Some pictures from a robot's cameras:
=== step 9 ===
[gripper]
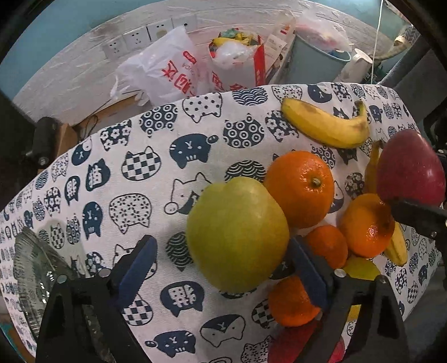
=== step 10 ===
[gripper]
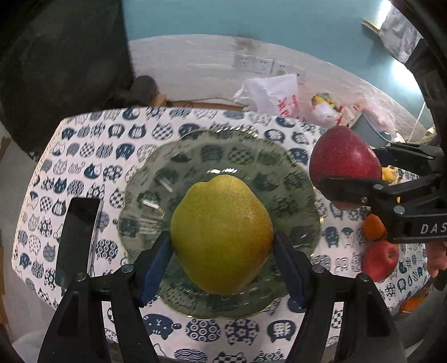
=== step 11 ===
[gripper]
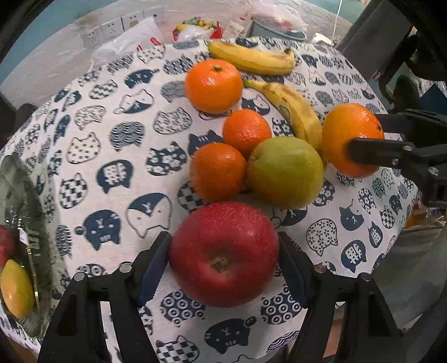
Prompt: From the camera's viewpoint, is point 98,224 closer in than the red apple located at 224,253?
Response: no

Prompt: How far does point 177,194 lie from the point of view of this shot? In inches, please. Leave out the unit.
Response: 6.0

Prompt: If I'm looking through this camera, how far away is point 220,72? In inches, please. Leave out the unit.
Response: 5.7

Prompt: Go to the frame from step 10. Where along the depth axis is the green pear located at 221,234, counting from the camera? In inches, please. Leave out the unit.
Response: 3.5

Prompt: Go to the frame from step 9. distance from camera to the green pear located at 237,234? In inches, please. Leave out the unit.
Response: 3.6

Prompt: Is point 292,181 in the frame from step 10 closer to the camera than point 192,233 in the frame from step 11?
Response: no

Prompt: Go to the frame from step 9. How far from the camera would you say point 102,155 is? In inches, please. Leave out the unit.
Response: 5.9

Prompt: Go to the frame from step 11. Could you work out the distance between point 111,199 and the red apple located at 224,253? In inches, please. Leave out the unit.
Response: 4.6

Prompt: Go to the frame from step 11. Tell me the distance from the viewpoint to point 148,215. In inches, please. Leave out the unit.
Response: 5.5

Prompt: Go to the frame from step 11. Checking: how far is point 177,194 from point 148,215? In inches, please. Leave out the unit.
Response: 1.3

